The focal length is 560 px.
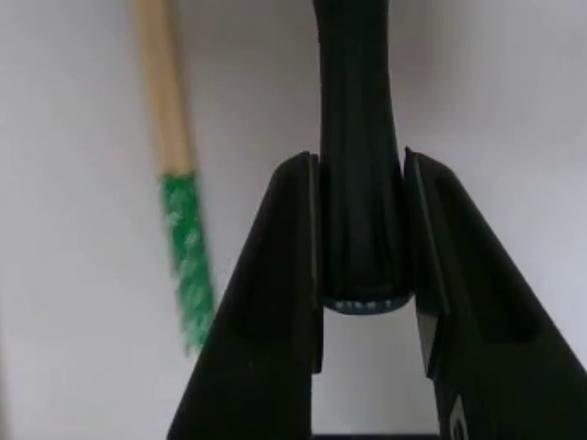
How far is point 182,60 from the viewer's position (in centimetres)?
21.5

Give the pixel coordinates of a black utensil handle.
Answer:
(355, 83)

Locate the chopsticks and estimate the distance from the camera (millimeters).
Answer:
(165, 151), 225 millimeters

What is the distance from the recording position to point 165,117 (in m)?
0.219

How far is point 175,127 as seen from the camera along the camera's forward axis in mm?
221

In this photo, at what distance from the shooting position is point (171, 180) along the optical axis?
229mm

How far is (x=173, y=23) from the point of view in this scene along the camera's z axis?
21.1 cm

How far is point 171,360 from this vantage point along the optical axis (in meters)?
0.258

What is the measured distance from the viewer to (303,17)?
0.203 m
